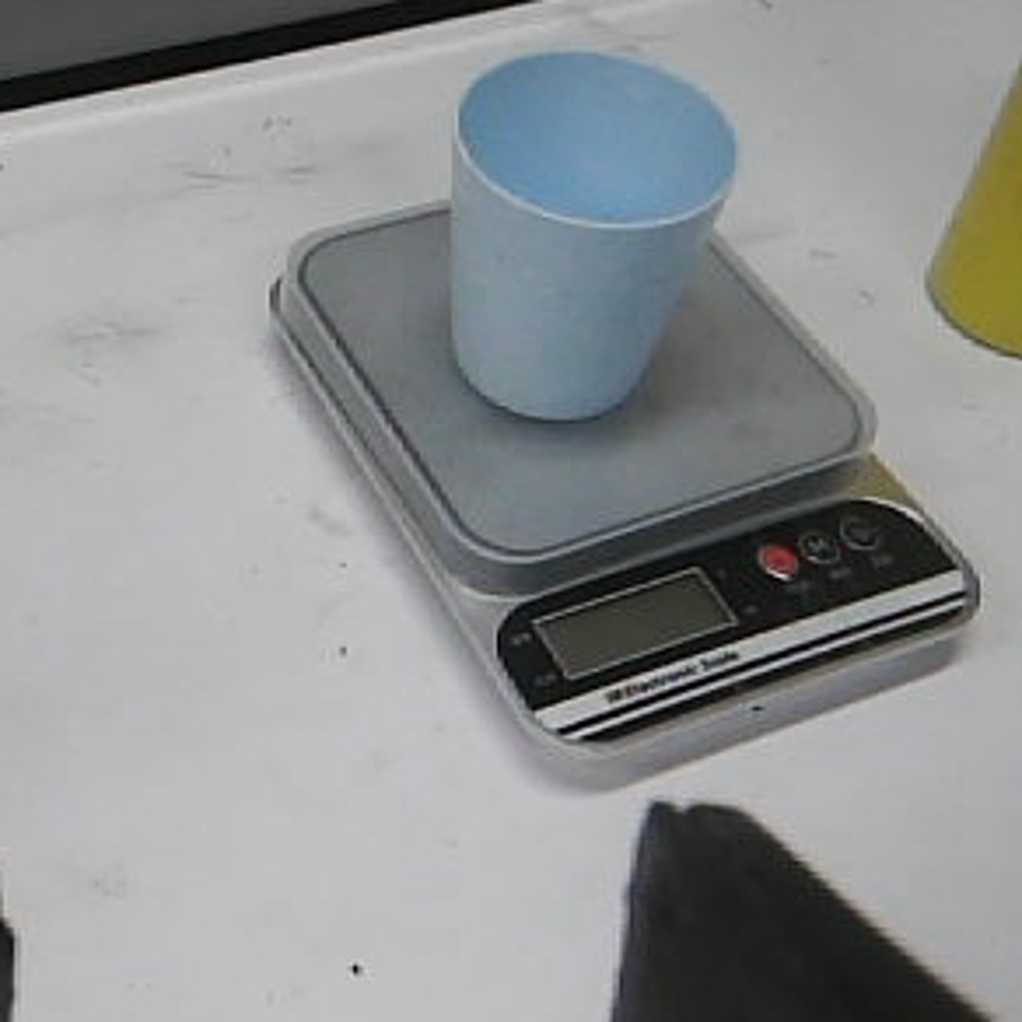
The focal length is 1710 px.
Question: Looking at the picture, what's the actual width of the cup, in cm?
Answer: 6.6 centimetres.

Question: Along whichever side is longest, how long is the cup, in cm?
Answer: 9.9 centimetres.

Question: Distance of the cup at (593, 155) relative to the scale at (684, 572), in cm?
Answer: 12.0 centimetres.

